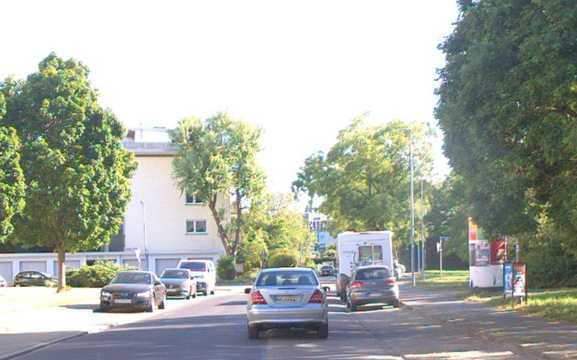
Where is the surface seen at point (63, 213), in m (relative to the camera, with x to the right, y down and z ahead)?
(-11.55, 1.62, 53.64)

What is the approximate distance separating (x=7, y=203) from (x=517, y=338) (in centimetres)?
2791

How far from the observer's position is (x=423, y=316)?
30294mm

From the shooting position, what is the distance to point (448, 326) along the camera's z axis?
2515 centimetres

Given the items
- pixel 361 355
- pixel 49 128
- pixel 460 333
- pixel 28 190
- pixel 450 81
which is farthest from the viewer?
pixel 49 128

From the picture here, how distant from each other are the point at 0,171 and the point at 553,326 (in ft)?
94.4

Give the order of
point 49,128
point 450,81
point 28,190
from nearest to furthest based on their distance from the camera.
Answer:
1. point 450,81
2. point 28,190
3. point 49,128

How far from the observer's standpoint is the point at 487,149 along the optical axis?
76.1 feet

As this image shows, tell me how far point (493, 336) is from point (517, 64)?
5992 mm

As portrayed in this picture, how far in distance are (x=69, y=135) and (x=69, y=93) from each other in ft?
9.09

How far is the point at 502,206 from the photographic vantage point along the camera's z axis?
22909 millimetres

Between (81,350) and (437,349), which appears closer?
(437,349)

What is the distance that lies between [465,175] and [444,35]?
3.15 m

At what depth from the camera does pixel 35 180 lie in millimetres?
50501

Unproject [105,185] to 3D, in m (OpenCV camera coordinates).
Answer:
(-9.05, 0.26, 51.74)

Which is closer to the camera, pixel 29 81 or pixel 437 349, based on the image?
pixel 437 349

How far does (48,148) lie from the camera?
164 ft

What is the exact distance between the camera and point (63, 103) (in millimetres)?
50478

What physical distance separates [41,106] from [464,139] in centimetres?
3137

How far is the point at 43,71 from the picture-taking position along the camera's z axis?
53982mm

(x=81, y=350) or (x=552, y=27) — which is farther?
(x=552, y=27)

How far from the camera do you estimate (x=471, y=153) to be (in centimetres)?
2483

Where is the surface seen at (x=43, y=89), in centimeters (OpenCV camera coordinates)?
(-1195, -421, 5154)
